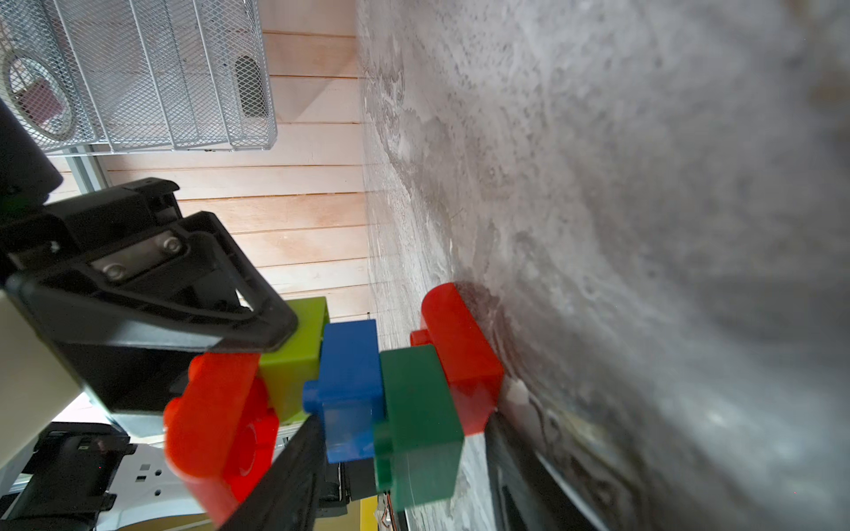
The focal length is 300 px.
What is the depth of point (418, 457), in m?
0.08
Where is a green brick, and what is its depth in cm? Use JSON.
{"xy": [420, 432], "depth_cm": 7.8}
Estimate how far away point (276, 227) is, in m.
0.57
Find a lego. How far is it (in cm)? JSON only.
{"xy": [343, 397], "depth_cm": 8.4}
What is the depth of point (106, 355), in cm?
11.2
